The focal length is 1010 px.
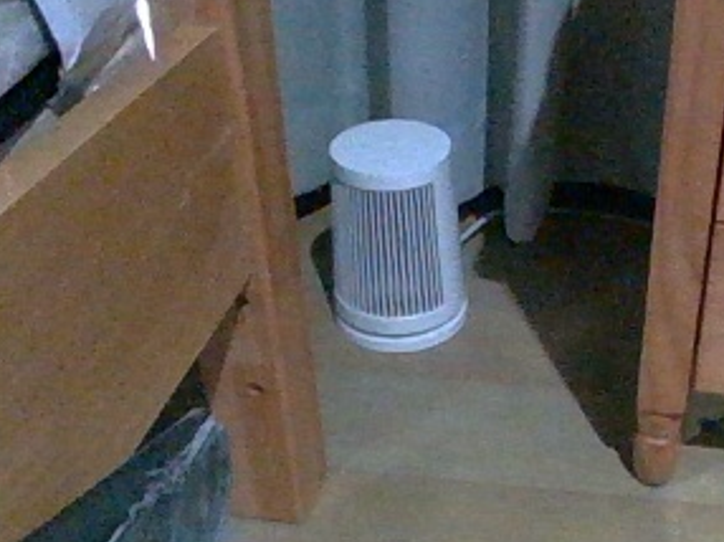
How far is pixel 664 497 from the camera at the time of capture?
76.0 centimetres

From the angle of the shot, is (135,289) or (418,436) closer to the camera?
(135,289)

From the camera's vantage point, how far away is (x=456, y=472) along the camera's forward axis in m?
0.812

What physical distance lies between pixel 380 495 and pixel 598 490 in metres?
0.170

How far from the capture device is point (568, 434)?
32.74 inches

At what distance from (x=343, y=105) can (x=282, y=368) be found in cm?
34.9

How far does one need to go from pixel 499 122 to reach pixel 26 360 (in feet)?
2.059

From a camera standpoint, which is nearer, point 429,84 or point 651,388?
point 651,388

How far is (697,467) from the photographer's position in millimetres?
780

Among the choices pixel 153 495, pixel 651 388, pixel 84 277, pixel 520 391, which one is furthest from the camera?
pixel 520 391

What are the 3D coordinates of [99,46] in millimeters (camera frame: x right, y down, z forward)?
(-118, -103, 488)

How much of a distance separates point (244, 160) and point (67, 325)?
0.588ft

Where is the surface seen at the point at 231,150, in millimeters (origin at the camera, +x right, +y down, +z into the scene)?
(-70, -66, 576)

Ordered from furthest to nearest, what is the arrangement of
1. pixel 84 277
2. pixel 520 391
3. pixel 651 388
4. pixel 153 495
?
pixel 520 391 → pixel 651 388 → pixel 84 277 → pixel 153 495

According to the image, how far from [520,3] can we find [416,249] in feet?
0.770

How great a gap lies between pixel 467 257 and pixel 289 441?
40.8cm

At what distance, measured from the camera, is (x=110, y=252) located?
460 millimetres

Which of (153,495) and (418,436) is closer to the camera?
(153,495)

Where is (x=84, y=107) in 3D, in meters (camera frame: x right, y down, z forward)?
(-0.117, -0.071, 0.460)

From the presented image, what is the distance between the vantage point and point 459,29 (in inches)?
34.71

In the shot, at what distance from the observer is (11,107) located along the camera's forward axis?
1.453 ft

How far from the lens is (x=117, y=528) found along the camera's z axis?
8.5 cm

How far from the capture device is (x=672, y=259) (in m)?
0.646
